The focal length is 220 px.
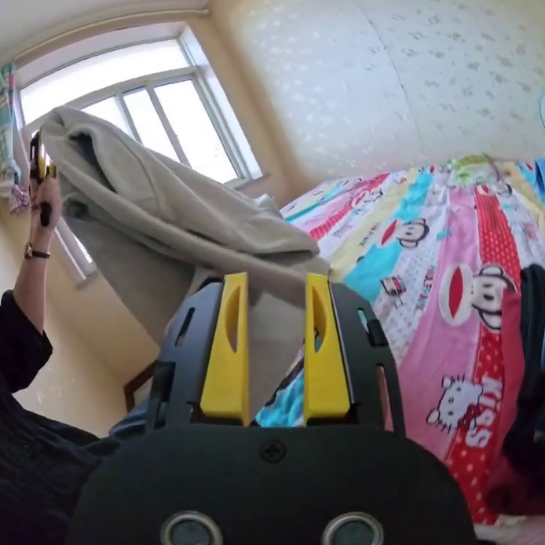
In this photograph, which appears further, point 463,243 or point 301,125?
point 301,125

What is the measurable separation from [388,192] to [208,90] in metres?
2.675

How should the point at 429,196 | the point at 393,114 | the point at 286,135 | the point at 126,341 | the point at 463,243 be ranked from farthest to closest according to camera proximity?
the point at 286,135 > the point at 126,341 > the point at 393,114 > the point at 429,196 > the point at 463,243

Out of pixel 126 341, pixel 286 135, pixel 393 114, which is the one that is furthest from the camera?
pixel 286 135

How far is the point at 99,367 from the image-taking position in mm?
1657

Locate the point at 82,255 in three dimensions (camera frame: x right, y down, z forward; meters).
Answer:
(-1.818, -0.181, 1.651)

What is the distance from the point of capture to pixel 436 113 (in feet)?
4.027

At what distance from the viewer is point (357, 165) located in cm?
207.7

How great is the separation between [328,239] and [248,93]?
272.7 centimetres

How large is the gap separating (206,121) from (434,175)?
8.717 ft

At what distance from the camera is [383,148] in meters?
1.766

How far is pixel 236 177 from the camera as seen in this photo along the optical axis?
9.163 ft

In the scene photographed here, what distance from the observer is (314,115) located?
6.747ft

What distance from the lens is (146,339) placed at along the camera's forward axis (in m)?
1.992

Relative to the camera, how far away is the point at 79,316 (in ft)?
5.315

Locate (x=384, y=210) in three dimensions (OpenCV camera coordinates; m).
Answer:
(0.624, -0.352, 1.118)

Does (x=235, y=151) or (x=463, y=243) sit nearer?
(x=463, y=243)

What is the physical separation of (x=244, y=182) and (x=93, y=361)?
8.460 feet

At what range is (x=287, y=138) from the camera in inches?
98.99

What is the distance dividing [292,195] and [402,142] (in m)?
1.567

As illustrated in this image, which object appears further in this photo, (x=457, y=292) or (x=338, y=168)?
(x=338, y=168)

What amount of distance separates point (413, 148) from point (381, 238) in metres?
1.413

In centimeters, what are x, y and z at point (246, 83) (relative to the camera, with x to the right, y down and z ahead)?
(-34.0, -256.1, 235.5)
